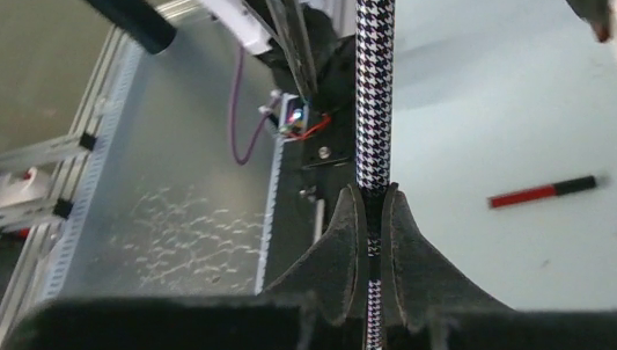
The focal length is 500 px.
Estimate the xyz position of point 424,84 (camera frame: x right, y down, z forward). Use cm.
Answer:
(14.3, -11.2, 59.8)

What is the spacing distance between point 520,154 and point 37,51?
64.15 inches

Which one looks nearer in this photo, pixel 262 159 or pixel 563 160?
pixel 563 160

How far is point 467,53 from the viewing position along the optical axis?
0.584m

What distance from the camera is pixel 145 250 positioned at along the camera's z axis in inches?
28.16

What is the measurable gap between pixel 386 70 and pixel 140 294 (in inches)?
25.07

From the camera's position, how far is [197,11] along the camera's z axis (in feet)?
3.070

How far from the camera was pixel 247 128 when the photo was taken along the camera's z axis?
2.372ft

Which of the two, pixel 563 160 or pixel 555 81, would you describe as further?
pixel 555 81

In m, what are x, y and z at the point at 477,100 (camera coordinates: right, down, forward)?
(0.194, -0.085, 0.548)

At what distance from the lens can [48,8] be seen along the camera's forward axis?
1.611 meters

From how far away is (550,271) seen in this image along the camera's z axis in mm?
432

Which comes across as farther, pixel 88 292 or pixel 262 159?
pixel 88 292

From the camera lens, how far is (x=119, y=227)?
0.764m

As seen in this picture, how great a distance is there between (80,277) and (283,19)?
0.703 m

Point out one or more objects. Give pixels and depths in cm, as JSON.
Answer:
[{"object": "houndstooth pencil", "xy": [374, 86], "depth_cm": 11.5}]

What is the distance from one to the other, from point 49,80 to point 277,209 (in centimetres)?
139.6

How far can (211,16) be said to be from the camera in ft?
2.933
